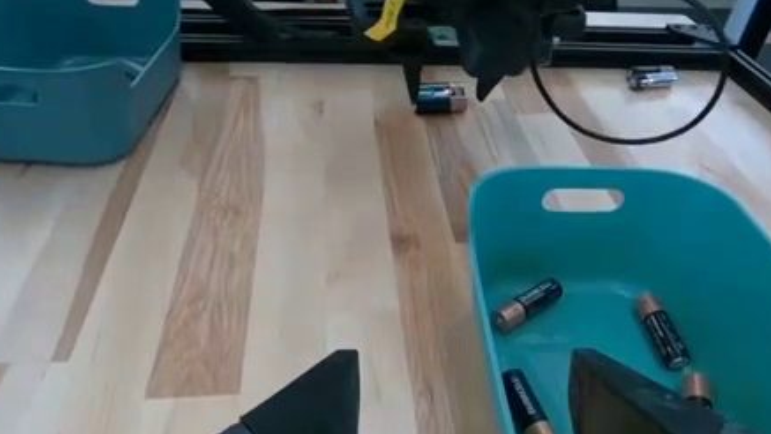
To place the black battery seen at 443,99 at the teal tray seen at 678,246, the robot would have to move it horizontally to the right in the image.
The vertical direction in the picture that takes the black battery to the teal tray seen at 678,246 is down.
Pushing the teal tray seen at 678,246 to the black battery moves it, in depth from the camera, farther
